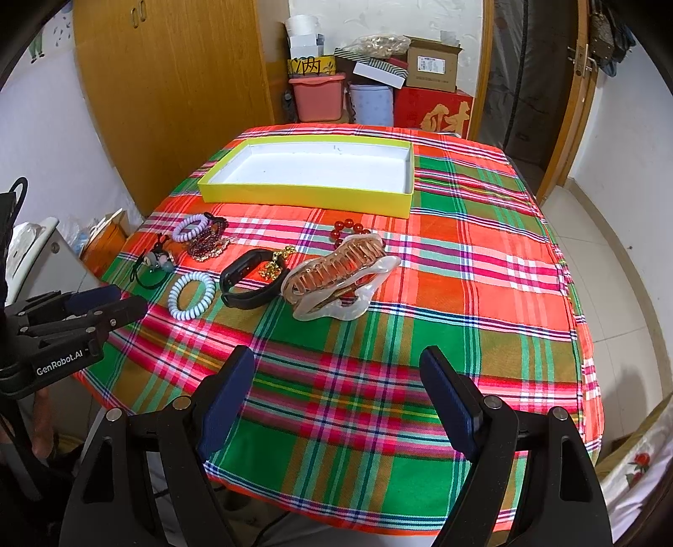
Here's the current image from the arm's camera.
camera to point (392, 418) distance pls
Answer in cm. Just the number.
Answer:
15.5
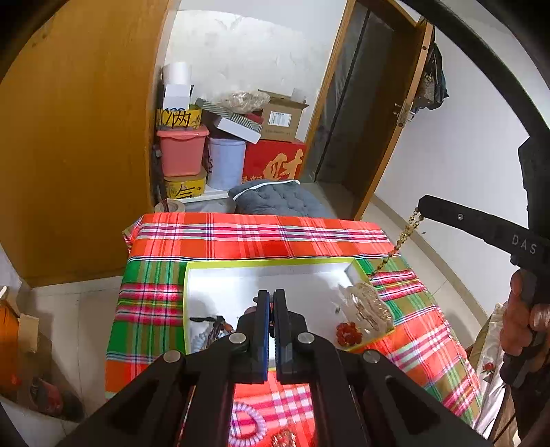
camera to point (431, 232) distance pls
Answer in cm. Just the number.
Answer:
146.2
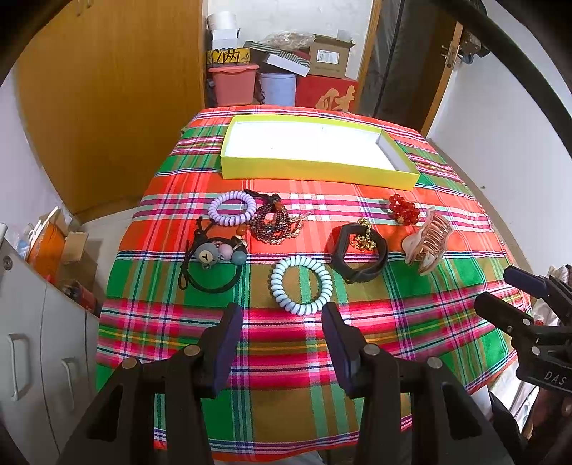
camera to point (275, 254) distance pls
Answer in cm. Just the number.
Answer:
20.4
